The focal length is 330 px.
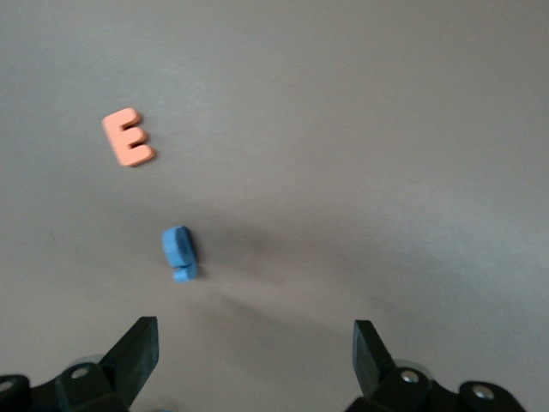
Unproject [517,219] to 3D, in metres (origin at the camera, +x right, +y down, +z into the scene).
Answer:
(0.157, 0.006, 0.215)

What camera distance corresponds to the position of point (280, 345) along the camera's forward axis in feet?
0.733

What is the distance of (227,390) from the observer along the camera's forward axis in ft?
0.744

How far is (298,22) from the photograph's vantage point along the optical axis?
0.200 metres

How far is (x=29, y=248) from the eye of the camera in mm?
215

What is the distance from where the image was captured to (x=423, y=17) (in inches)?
7.90

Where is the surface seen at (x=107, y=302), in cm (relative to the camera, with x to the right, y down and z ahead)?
(-11.3, 6.2, 21.9)

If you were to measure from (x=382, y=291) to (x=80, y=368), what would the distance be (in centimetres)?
17.5

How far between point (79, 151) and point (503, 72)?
0.884 feet

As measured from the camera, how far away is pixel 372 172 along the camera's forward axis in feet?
0.692

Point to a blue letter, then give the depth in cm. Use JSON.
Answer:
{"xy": [179, 253], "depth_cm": 20.0}

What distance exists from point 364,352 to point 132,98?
0.191m

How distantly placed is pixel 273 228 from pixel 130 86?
0.125 m

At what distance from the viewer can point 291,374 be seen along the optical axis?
22.6 cm

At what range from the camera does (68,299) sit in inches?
8.61
